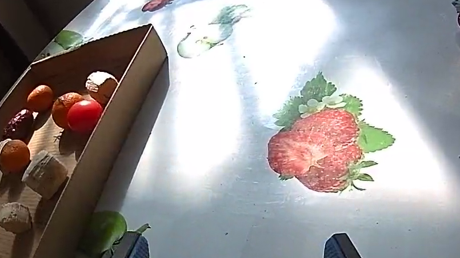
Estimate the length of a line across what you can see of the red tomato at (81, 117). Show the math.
Actual span: about 3.2 cm
Edge pixels: (74, 132), (92, 98)
Span in pixels = sqrt((92 - 74)^2 + (132 - 98)^2) = 38 px
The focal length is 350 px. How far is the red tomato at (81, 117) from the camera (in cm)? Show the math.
Depth = focal length * actual span / span in pixels = 350 * 3.2 / 38 = 29.5 cm
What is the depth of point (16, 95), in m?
0.367
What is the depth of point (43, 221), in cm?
23.8
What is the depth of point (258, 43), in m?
0.291
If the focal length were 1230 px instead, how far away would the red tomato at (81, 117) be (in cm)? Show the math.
Depth = focal length * actual span / span in pixels = 1230 * 3.2 / 38 = 103.6 cm
